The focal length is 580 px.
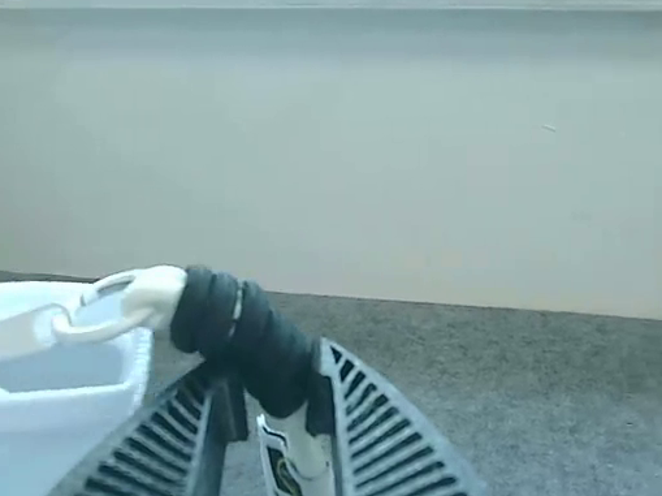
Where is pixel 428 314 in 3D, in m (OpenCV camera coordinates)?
(0.088, 0.060, 0.530)

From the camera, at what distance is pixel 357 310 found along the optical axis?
53.6 cm

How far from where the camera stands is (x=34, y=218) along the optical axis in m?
0.542

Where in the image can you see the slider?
(16,331)

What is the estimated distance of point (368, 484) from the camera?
0.090 meters

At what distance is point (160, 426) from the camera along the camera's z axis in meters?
0.103

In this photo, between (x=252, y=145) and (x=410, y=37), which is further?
(x=252, y=145)

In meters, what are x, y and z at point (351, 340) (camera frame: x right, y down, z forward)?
(0.017, 0.078, 0.493)

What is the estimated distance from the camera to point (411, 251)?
0.528 m

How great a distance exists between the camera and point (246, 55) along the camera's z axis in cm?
46.7

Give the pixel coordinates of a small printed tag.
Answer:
[289,484]

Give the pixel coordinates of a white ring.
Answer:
(133, 294)

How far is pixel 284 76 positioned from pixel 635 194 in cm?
30.0

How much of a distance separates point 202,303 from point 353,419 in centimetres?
3.8

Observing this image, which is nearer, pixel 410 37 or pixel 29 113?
pixel 410 37

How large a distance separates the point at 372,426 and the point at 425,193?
41.1 centimetres

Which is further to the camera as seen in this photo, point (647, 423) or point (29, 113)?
point (29, 113)

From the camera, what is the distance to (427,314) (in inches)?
20.85

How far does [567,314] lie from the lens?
0.532 metres

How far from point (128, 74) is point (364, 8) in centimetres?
20.2
